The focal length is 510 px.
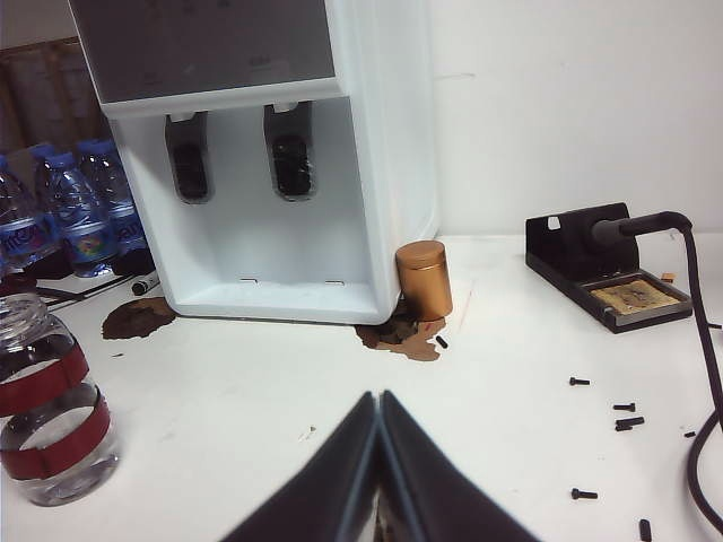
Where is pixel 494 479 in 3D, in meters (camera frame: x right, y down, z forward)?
(0.076, 0.126, 0.310)

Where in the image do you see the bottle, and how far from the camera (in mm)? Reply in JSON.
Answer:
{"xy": [51, 412], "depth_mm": 313}

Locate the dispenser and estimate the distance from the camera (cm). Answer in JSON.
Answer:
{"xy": [384, 168], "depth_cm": 44.3}

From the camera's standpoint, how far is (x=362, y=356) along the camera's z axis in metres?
0.444

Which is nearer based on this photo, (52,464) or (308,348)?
(52,464)

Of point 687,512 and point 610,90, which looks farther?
point 610,90

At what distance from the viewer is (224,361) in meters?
0.465

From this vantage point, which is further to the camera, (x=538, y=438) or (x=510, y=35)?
(x=510, y=35)

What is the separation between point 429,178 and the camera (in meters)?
0.605

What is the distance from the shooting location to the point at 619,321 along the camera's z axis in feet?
1.402

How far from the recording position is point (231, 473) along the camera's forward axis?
340 millimetres

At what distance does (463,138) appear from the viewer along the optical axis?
0.623 m

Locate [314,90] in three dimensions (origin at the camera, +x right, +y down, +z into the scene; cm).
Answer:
(-4.0, -13.5, 38.8)

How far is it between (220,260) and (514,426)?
1.179 ft

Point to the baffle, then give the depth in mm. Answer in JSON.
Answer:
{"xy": [188, 159], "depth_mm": 472}

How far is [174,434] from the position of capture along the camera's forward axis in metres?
0.383

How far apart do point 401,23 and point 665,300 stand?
34.4 cm

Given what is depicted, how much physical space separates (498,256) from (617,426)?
28.3 centimetres

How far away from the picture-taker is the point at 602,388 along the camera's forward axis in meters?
0.372

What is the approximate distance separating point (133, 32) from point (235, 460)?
1.122ft
